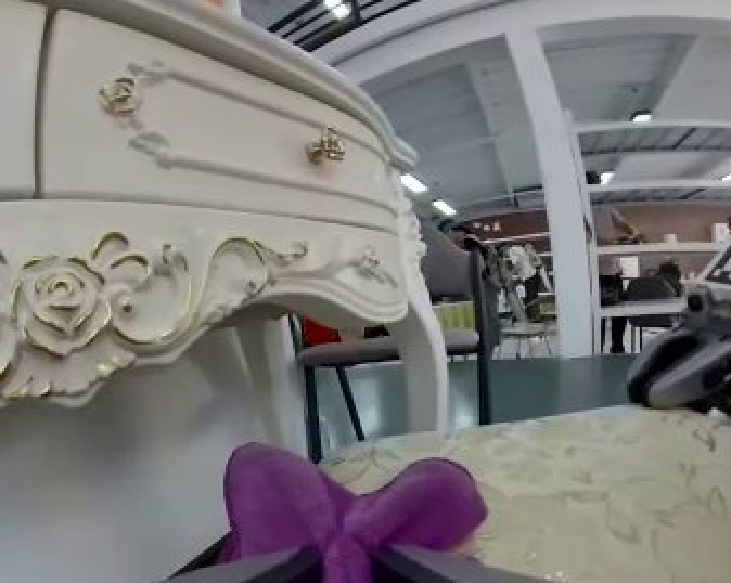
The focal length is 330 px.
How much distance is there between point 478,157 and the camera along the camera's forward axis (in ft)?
14.876

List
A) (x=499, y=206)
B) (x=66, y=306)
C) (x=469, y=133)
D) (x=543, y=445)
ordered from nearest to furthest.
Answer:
1. (x=66, y=306)
2. (x=543, y=445)
3. (x=469, y=133)
4. (x=499, y=206)

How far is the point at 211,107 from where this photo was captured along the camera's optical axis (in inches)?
8.05

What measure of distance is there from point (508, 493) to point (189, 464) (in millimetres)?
609

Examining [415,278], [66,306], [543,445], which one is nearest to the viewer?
[66,306]

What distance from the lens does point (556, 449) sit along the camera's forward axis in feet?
0.596

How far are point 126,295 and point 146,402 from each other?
19.38 inches

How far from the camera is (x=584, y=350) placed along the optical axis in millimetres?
2020

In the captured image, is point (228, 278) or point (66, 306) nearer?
point (66, 306)

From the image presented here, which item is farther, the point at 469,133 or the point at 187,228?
the point at 469,133

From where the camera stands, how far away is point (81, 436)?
377 millimetres

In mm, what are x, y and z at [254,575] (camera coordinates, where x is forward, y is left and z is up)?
(61, 29, -72)

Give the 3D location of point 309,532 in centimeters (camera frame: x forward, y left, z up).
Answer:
(9.1, 1.9, -8.2)

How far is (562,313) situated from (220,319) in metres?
2.399

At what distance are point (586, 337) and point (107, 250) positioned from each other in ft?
8.200

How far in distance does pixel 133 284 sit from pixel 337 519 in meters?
0.138

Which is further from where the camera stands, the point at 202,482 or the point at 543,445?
the point at 202,482

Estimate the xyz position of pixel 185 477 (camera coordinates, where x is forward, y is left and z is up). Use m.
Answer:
(0.504, 0.352, -0.343)

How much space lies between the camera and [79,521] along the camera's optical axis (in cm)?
31.9

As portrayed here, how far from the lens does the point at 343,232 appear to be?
29.8 cm

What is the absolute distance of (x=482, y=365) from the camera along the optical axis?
2.482 feet

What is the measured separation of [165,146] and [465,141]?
4.721 meters

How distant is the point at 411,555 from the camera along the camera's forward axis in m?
0.079
